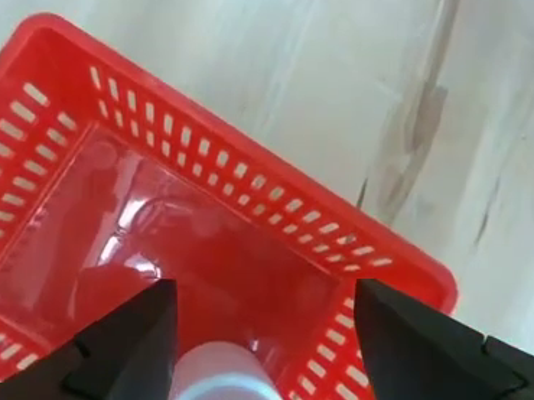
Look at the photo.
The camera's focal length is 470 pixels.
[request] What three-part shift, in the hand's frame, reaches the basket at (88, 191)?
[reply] left: 3 inches, then up: 0 inches, then forward: 3 inches
